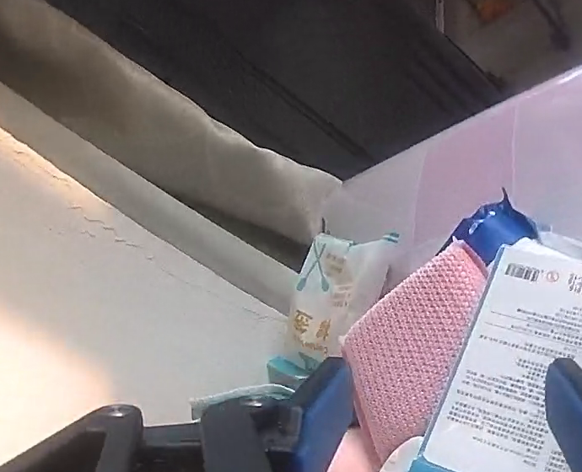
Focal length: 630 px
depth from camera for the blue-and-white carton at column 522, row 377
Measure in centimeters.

The depth is 24.3 centimeters.

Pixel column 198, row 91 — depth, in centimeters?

Depth: 63.4 centimeters.

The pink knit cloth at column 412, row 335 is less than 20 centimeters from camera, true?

No

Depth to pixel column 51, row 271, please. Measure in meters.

It's 0.444 meters away.

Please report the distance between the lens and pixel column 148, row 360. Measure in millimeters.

Approximately 472 millimeters.

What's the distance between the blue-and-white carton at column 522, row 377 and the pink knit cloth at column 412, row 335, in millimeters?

Looks like 78 millimeters.

